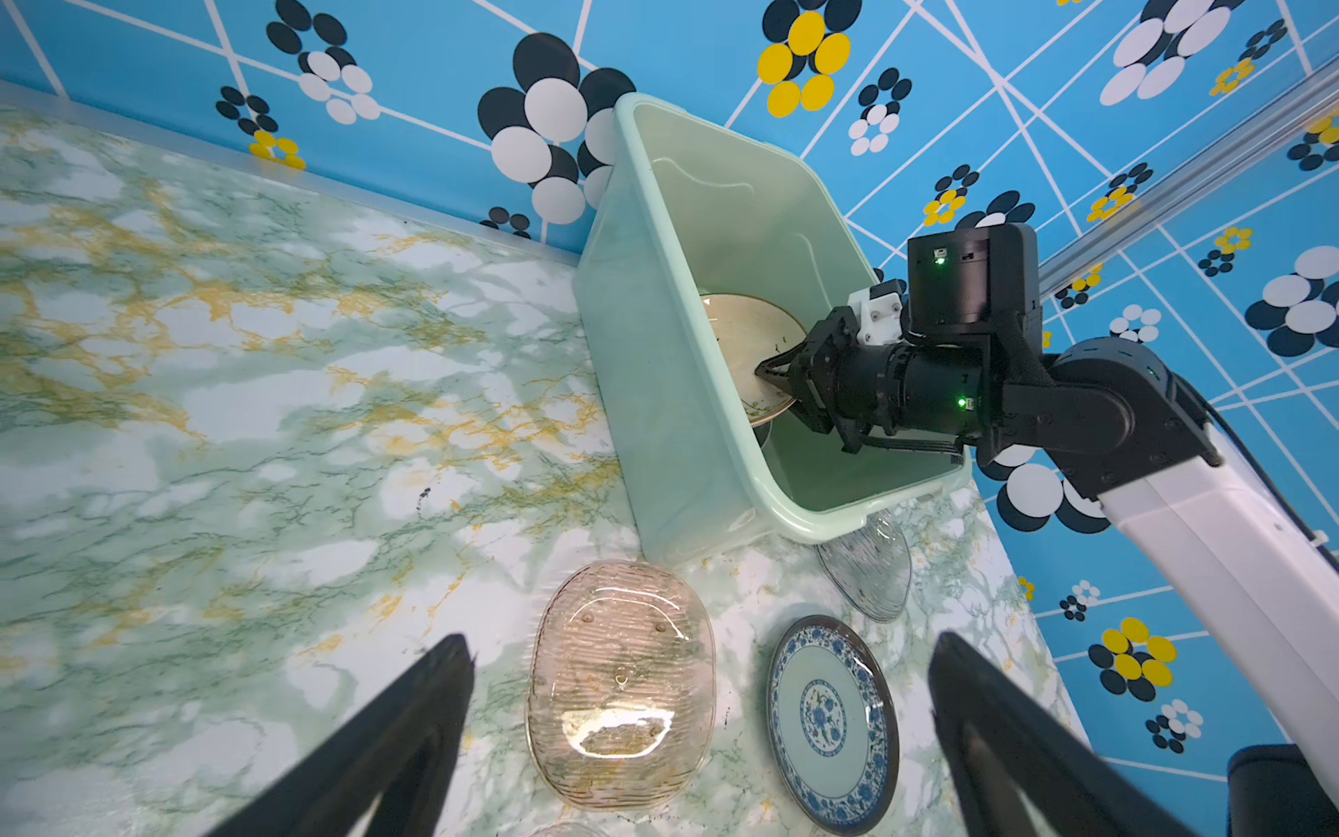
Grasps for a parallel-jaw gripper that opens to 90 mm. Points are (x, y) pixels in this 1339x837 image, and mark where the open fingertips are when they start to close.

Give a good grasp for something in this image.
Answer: [[515, 785], [561, 738]]

